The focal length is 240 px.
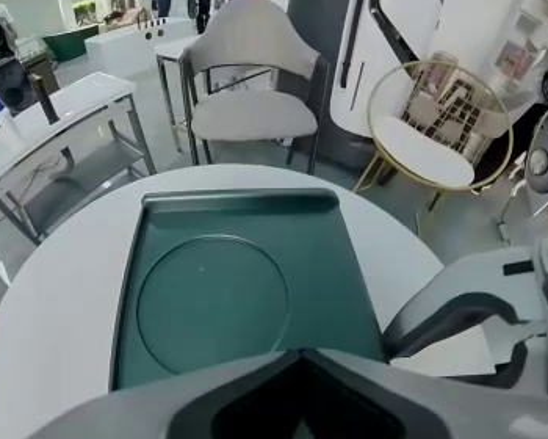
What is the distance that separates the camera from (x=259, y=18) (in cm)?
80.2

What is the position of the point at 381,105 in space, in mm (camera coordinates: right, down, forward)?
(447, -495, 900)

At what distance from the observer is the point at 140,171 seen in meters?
1.391

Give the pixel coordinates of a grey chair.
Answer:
(254, 88)

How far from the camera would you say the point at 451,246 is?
1.076 m

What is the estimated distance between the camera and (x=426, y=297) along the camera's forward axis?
0.368 feet

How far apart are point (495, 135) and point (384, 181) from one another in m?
0.639

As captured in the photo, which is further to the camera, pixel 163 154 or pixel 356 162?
pixel 163 154

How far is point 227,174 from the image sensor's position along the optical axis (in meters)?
0.292

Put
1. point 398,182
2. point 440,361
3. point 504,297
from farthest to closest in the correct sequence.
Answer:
point 398,182
point 440,361
point 504,297

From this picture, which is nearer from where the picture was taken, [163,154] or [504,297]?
[504,297]

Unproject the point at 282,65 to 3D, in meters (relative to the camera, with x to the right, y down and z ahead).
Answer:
(0.024, -0.651, 0.907)

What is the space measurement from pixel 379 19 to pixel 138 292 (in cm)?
119.9

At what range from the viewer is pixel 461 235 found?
1128 millimetres

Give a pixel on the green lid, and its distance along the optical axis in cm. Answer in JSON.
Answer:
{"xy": [229, 278], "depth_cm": 13.8}

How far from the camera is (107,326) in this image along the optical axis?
17.5 cm

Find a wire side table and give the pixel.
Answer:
(434,129)

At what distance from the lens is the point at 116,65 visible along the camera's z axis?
2.720 m

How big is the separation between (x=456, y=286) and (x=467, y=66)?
2.436 meters

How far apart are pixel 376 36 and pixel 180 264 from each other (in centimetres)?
116.5
